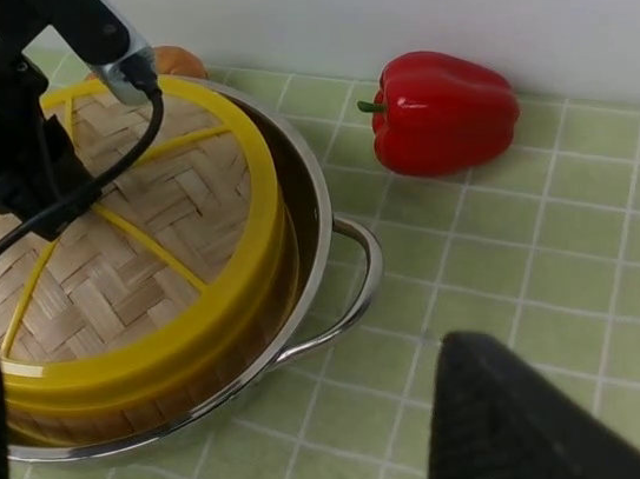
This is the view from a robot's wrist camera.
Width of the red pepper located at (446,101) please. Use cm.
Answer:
8.9 cm
